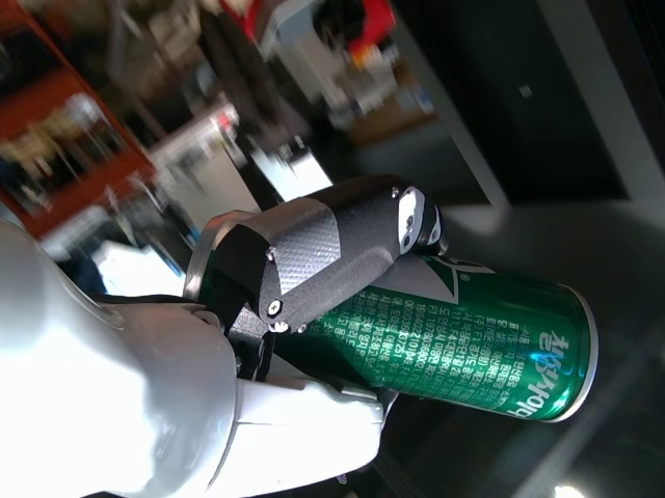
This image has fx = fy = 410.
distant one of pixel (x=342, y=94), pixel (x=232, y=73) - Pixel (x=342, y=94).
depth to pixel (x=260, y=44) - 1.99 m.
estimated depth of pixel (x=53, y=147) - 1.37 m.
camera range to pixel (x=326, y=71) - 4.32 m.
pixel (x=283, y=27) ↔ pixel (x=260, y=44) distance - 0.15 m.
